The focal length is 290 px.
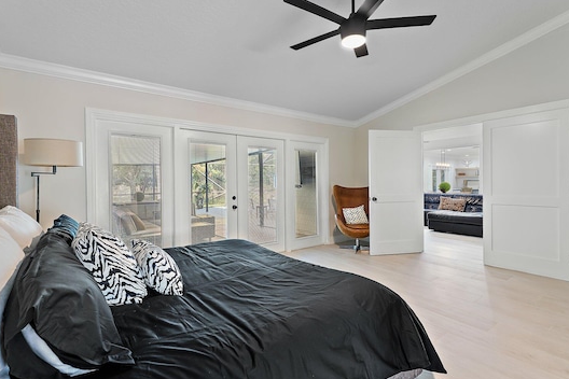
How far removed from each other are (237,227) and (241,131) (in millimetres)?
1431

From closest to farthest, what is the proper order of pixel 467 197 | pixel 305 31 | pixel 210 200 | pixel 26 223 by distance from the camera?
pixel 26 223, pixel 305 31, pixel 210 200, pixel 467 197

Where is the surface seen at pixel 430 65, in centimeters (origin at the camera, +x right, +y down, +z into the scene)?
(203, -173, 401)

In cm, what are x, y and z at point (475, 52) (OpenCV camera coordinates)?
(255, -183, 384)

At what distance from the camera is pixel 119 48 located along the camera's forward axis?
2858 mm

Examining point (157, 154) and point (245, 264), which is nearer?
point (245, 264)

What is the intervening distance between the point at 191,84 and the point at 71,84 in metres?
1.23

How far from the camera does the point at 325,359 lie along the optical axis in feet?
4.12

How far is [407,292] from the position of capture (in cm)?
315

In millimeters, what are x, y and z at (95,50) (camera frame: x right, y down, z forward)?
(-1810, -1336, 2827)

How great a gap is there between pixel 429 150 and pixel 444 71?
19.3 ft

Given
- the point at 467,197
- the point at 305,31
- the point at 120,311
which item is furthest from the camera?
the point at 467,197

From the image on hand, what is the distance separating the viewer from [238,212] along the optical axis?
173 inches

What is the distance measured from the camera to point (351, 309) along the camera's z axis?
57.1 inches

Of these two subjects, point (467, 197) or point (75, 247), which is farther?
point (467, 197)

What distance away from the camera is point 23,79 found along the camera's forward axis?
2890mm

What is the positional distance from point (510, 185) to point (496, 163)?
35cm

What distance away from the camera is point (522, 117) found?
12.3 ft

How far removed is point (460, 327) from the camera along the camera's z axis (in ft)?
7.84

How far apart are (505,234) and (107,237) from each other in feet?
15.2

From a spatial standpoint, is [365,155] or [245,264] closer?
[245,264]

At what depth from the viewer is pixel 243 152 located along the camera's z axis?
175 inches

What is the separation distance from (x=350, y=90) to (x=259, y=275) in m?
3.56
